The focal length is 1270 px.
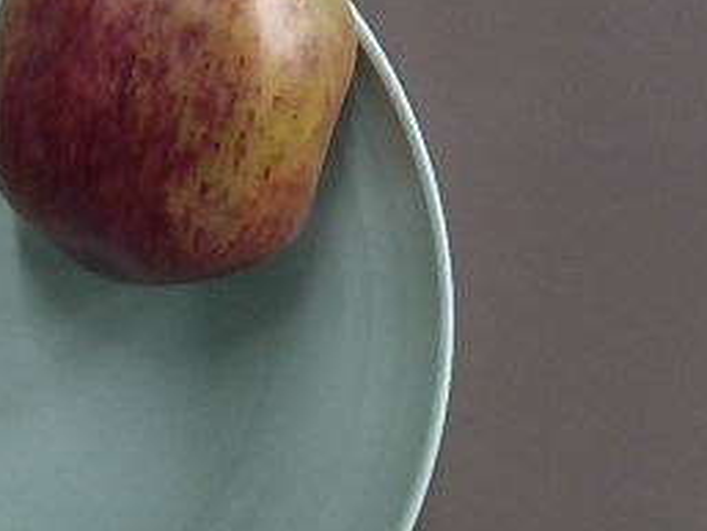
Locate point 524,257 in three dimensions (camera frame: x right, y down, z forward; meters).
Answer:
(0.039, -0.002, 0.298)

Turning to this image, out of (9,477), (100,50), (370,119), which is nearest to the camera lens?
(100,50)

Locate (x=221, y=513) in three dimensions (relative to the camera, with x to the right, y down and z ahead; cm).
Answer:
(-3.0, 5.6, 29.2)

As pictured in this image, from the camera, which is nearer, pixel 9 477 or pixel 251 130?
pixel 251 130

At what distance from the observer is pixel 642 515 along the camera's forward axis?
0.299 meters

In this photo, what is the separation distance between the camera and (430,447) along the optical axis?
270mm

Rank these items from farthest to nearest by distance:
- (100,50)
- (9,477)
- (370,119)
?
(9,477) → (370,119) → (100,50)

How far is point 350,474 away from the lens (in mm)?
281

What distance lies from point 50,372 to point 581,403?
0.402 feet

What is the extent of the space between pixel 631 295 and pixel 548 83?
2.06 inches

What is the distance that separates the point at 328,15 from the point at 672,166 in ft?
0.334

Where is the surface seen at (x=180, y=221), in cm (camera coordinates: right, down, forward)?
(-3.1, -0.8, 22.9)

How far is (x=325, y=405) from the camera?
11.28 inches

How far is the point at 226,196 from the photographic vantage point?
0.229 meters

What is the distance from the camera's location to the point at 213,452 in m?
0.293

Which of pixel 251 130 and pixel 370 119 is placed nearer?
pixel 251 130

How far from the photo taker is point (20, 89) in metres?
0.225

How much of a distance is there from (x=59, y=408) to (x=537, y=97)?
0.133 m

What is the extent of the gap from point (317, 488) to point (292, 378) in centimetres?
2.5

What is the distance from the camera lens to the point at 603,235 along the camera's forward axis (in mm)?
298

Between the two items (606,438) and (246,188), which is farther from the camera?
(606,438)

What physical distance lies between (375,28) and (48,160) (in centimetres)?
10.0

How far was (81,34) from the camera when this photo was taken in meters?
0.221
